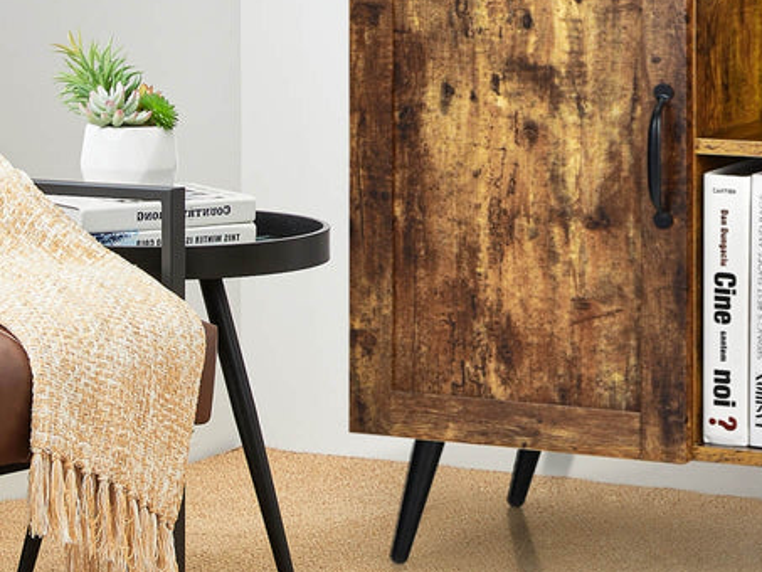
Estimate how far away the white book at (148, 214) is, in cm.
526.1
